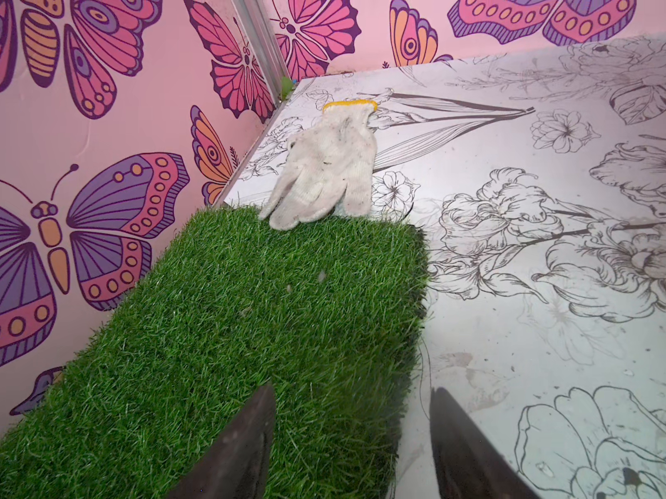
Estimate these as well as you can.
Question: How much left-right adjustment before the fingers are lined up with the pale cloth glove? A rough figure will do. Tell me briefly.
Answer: 1 inch to the left, more or less.

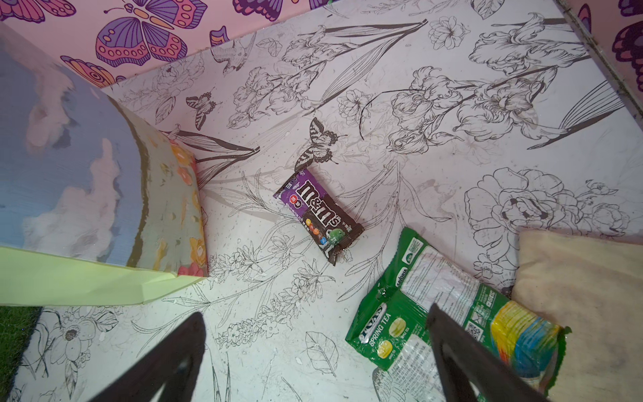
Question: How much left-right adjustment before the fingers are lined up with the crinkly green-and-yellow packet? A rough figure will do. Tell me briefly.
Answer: 4 inches to the right, more or less.

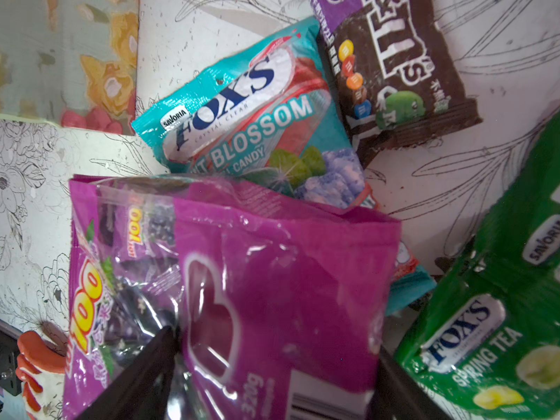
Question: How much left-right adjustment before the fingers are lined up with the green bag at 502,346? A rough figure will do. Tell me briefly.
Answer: 4 inches to the right, more or less.

